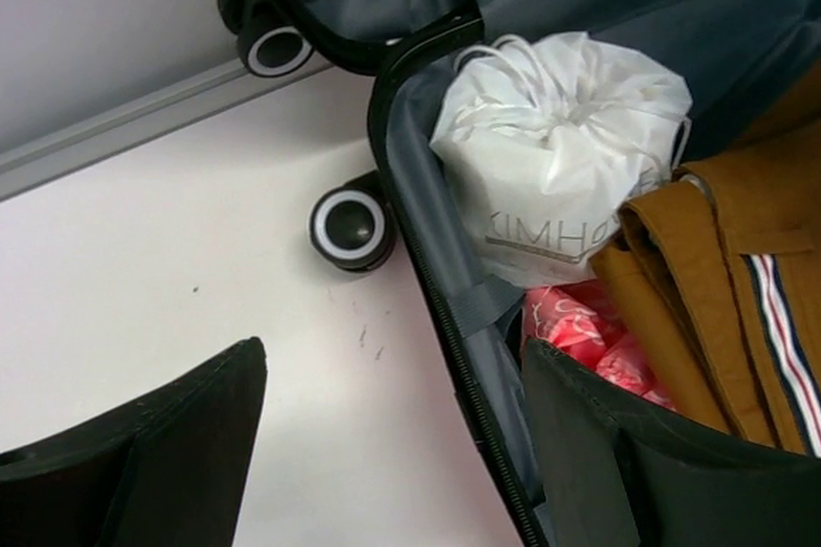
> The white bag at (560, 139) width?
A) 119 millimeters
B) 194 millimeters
A) 119 millimeters
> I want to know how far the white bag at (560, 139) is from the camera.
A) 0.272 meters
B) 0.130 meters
A) 0.272 meters
